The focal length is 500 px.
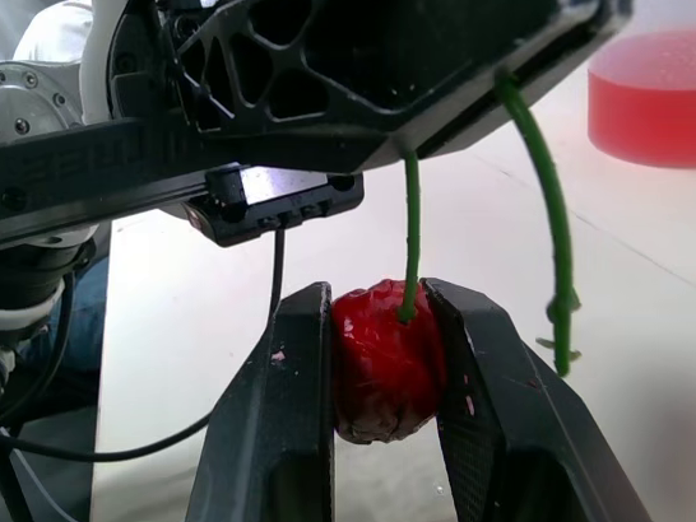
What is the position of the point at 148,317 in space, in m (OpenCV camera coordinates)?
(-0.170, 0.048, 0.424)

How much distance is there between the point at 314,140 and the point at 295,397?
0.032 meters

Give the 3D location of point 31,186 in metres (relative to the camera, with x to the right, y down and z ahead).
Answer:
(-0.059, -0.014, 0.091)

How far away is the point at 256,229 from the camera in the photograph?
0.105 meters

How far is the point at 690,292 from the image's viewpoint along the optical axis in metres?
0.308

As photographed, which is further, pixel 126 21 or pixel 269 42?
pixel 126 21

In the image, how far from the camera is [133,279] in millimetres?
470

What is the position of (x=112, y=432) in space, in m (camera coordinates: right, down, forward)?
(-0.156, 0.114, 0.328)

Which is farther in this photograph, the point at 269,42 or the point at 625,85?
the point at 625,85

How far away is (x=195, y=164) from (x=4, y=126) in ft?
0.391

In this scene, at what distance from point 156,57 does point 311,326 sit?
2.84 inches

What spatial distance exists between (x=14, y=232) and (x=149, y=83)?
3.8 centimetres

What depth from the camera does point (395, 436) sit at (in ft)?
0.262

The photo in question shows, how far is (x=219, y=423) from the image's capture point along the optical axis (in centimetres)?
6.2

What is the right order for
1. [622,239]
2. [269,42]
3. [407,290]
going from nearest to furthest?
[269,42], [407,290], [622,239]

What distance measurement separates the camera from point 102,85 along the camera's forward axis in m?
0.116

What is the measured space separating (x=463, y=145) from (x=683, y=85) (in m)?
0.418

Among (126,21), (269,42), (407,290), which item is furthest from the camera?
(126,21)

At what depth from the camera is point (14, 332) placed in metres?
0.236

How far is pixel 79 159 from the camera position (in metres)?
0.092

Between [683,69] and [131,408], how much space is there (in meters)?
0.472

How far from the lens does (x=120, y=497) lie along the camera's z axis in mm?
287

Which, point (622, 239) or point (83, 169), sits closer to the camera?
point (83, 169)
